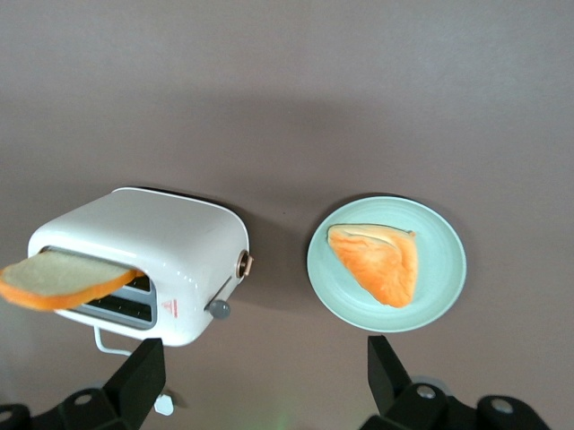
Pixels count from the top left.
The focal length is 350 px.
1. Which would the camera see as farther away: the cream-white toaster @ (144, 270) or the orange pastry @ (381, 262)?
orange pastry
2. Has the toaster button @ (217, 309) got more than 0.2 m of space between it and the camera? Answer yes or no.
yes
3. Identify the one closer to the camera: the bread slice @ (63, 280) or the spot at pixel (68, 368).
bread slice @ (63, 280)
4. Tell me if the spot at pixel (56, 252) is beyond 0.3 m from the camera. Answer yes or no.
yes
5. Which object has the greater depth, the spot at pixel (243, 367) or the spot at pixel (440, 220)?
spot at pixel (243, 367)
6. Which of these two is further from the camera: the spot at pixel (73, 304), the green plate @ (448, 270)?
green plate @ (448, 270)
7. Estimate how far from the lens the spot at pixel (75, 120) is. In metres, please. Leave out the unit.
0.502
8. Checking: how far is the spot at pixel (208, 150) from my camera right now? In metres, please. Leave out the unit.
0.472
